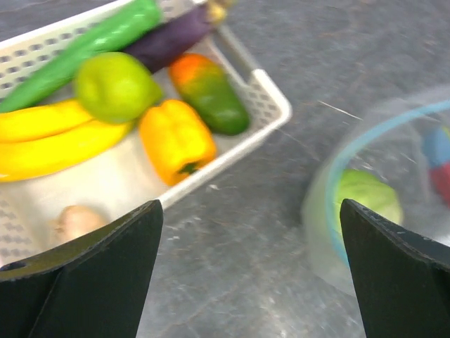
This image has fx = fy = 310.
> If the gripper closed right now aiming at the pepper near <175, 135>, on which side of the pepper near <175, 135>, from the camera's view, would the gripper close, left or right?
right
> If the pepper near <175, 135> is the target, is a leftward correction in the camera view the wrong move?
no
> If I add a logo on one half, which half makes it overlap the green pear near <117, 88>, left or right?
left
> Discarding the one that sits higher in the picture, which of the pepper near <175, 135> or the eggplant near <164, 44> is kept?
the pepper
